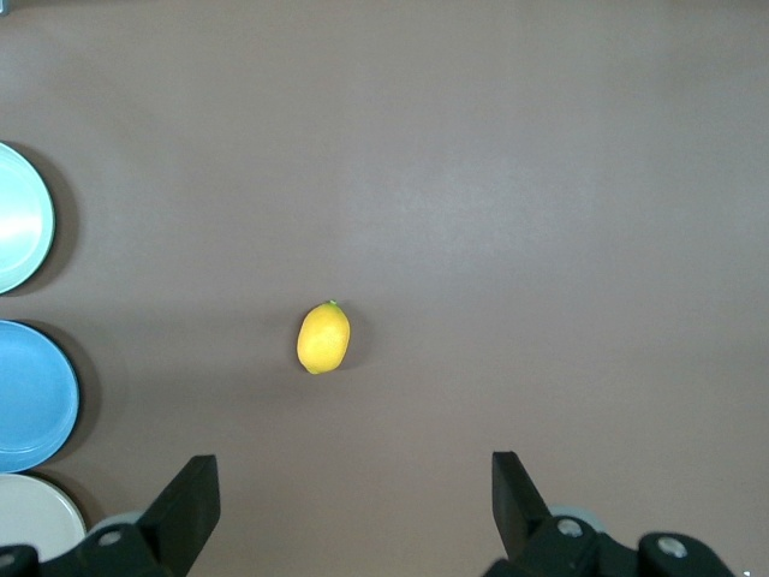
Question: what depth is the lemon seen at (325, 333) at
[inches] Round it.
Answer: 22in

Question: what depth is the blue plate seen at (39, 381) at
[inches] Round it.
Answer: 23in

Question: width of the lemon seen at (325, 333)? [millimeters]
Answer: 61mm

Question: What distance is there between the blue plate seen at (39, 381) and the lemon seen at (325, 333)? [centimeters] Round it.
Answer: 38cm

